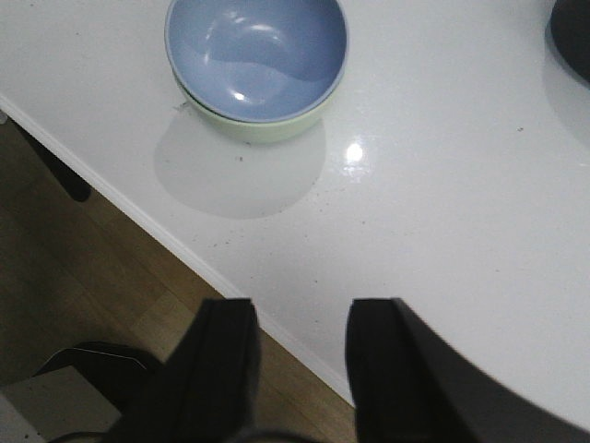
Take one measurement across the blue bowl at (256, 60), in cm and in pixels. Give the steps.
Actual span ≈ 12.8 cm
Edge pixels: (170, 61), (344, 61)
Span in pixels = 344 - 170 = 174 px
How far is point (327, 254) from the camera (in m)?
0.345
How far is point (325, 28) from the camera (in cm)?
36.6
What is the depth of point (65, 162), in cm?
37.5
